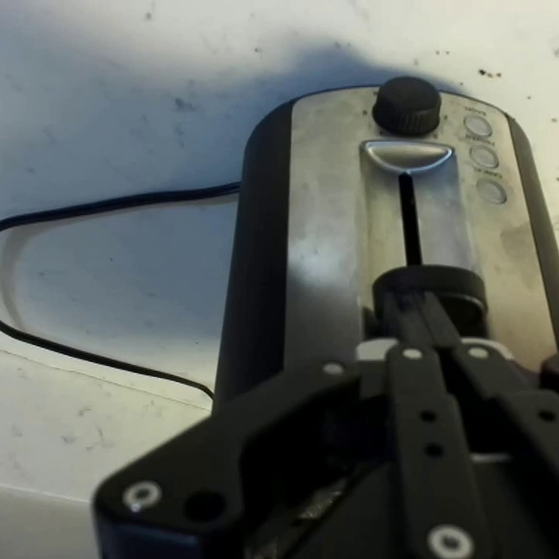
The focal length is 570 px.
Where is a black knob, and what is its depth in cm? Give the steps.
Position in the image: (407, 99)
Opposite edges: (373, 106), (439, 106)
Size in the image = 439 − 373 = 66 px
Real size ≈ 2.7 cm
Distance from the camera = focal length × real size / size in the image = 570 × 2.7 / 66 = 23.3 cm
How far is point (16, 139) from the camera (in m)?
0.317
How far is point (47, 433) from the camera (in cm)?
48.9
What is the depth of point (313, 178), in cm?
23.0
